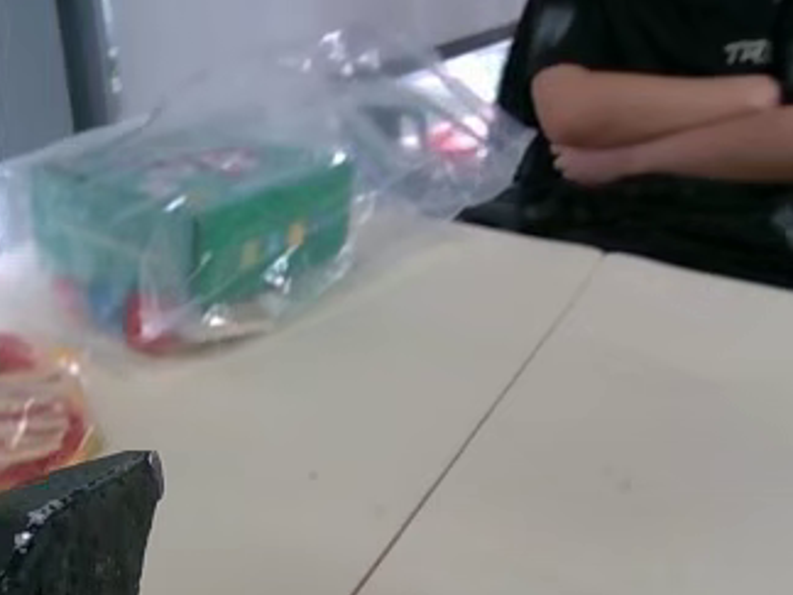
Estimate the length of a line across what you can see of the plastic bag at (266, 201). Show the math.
Actual size ≈ 17.0 cm
Endpoints: (209, 74), (311, 300)
Apparent size = sqrt((311 - 209)^2 + (300 - 74)^2) = 248 px
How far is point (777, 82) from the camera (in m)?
1.058
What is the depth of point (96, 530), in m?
0.084
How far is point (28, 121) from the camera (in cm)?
94.1
